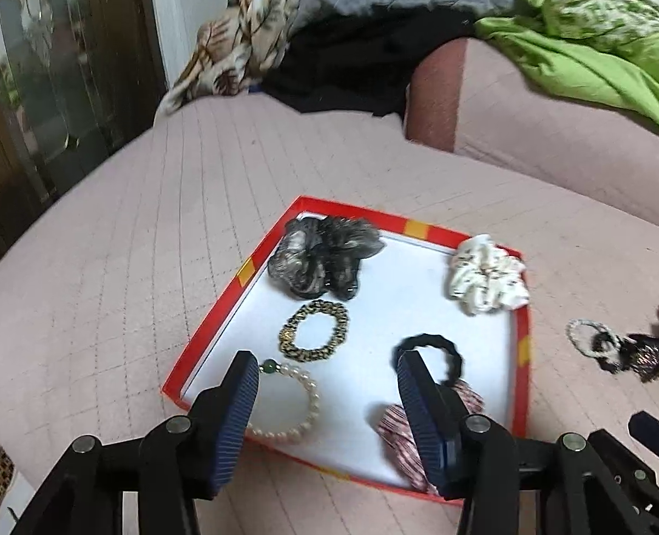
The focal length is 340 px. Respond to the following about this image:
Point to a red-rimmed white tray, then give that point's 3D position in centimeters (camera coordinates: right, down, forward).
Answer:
[217, 322], at (-9.8, 4.8, 28.1)

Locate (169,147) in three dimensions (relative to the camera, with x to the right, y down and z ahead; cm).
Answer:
(-31.1, -23.4, 57.3)

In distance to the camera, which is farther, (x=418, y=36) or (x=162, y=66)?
(x=162, y=66)

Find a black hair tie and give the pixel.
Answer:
(433, 358)

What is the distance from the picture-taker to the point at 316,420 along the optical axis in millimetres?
234

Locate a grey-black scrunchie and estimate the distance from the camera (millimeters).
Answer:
(327, 255), 292 millimeters

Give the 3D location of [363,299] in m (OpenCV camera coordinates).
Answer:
(0.032, 0.030, 0.316)

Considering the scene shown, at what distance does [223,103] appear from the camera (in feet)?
2.253

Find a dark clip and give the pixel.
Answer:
(639,355)

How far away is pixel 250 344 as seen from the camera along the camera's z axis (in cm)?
28.0

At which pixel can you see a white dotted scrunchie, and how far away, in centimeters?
(486, 274), 29.8 centimeters

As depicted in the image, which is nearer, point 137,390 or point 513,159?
point 137,390

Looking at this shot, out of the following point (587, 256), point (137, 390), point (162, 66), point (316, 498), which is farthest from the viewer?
point (162, 66)

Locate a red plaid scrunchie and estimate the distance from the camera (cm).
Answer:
[401, 437], 19.7 cm

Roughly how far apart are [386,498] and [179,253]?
0.330m

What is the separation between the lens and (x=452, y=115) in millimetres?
544

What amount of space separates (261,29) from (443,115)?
438mm

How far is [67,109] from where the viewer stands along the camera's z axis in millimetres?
670

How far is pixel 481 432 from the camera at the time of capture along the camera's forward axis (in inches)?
2.74

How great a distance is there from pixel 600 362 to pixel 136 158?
791 millimetres

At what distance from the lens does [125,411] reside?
0.231 metres

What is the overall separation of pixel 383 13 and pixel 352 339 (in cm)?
65.9

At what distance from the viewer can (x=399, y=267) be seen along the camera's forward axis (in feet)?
1.132
